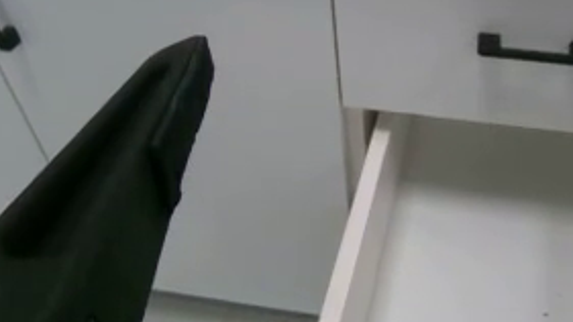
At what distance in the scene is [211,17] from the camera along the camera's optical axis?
2.169ft

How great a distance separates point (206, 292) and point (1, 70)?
0.419m

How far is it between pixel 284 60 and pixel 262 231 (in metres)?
0.287

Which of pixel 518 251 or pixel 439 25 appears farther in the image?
pixel 518 251

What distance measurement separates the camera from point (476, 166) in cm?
83.7

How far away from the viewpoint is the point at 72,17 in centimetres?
71.8

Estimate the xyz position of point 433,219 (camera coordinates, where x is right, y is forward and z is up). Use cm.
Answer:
(17.7, 79.7, -7.1)

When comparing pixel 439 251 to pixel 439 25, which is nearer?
pixel 439 25

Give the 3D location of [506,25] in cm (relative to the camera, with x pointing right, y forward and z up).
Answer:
(19.5, 56.5, 12.0)

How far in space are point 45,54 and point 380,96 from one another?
0.362m

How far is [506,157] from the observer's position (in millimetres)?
840

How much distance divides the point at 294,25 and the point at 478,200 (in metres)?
0.335

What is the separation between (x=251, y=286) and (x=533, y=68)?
550 mm

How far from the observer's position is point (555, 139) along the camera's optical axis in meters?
0.844

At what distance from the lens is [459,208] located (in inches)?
31.51

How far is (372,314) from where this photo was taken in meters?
0.727

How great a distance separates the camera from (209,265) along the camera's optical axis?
98.2cm

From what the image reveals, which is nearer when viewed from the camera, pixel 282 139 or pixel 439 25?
pixel 439 25

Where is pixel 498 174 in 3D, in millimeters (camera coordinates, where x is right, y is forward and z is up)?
(270, 826, -19)

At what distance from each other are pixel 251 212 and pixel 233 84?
0.210 metres

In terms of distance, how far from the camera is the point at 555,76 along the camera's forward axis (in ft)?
1.932
